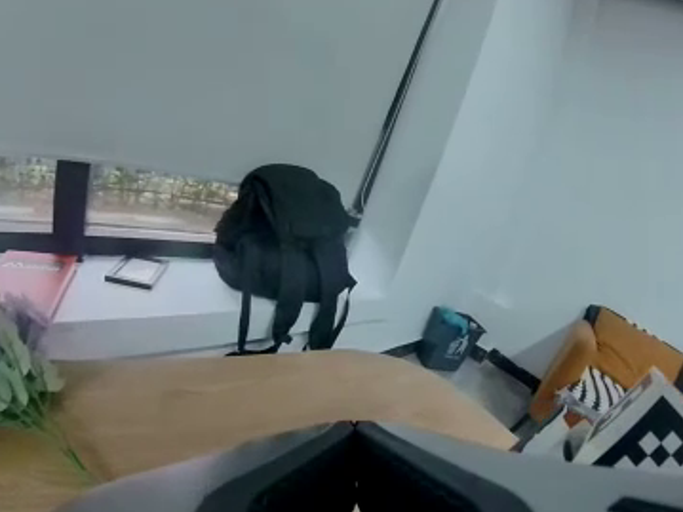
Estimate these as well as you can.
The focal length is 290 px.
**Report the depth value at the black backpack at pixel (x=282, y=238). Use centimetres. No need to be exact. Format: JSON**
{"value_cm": 68}

